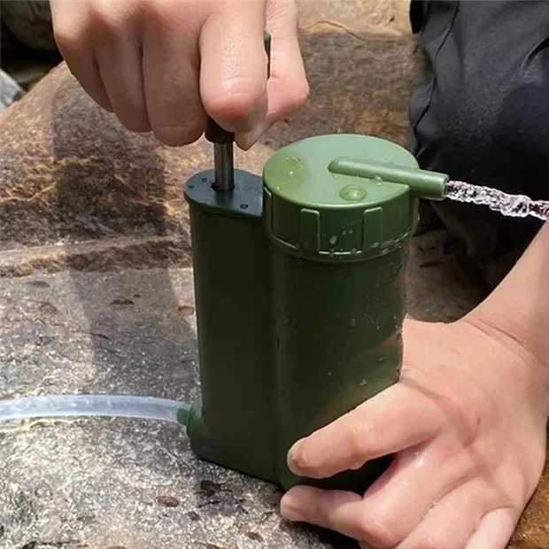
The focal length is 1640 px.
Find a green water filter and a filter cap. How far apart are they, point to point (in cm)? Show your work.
Green water filter: at (299, 297), depth ≈ 70.1 cm
Filter cap: at (337, 199), depth ≈ 67.2 cm
Difference across the image ≈ 4.3 cm
Depth difference = 70.1 − 67.2 = 2.9 cm
Straight-line distance = √(difference across the image² + depth difference²) = √(4.3² + 2.9²) = 5.2 cm
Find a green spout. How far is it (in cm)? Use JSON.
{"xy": [394, 175], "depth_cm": 68.3}
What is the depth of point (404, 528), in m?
0.718
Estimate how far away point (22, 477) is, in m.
0.772
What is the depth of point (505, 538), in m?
0.746
